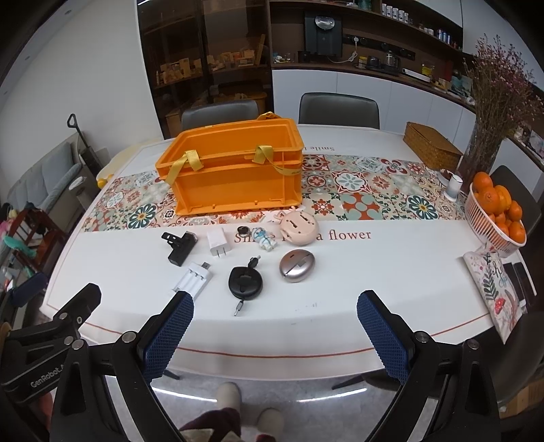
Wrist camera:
Query: Compute the depth of the white plug charger near [218, 241] in camera coordinates. In centimeters, please. Round it. Reply in plain English.
Result: The depth is 38 cm.
Query: What is the true 3D distance from the pink round case near [299, 228] to the orange crate near [235, 180]? In centimeters, please. Round it. Reply in plain English.
Result: Approximately 16 cm.
Query: Order the silver oval case near [296, 265] and the orange crate near [235, 180] by distance to the camera: which is closest? Reply in plain English.
Result: The silver oval case is the nearer one.
Query: For the white battery charger near [196, 277] and the point at [184, 147], whose distance to the camera is larger? Reply in plain English.
Result: It's the point at [184, 147].
Query: depth of the black clip adapter near [179, 247]
In centimeters, please. Round it. Reply in plain English.
Result: The black clip adapter near [179, 247] sits about 37 cm away.
Query: The wicker box near [432, 145] or the small figurine keychain near [264, 238], farther from camera? Reply in plain English.
Result: The wicker box is farther.
Query: How much larger is the depth of the point at [147, 107] than that of the point at [319, 266]? In centimeters, please. Round it. Reply in plain English.
Result: Just about 97 cm.
